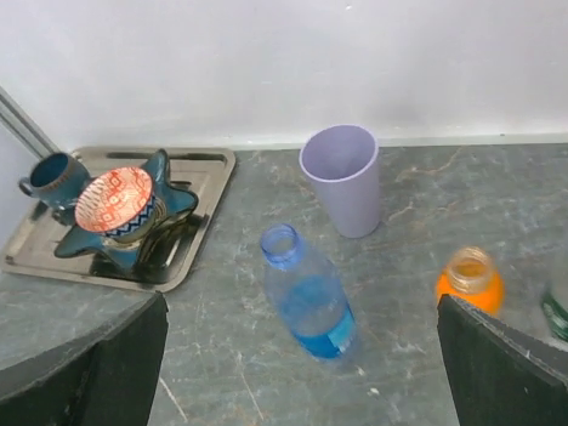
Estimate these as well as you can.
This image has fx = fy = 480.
In this photo, does point <443, 77> lie less than 49 inches from the point the shot was taken from? Answer in JSON.
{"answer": true}
Please determine whether point <561, 414> is closer to the camera than point <385, 226>. Answer in JSON.
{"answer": true}
I'd like the distance from the camera to point <211, 227>. Use inches. Answer in JSON.
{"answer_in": 26.9}
Given point <112, 356> and point <274, 219>, return the one closer to the camera. Answer in JSON.
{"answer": "point <112, 356>"}
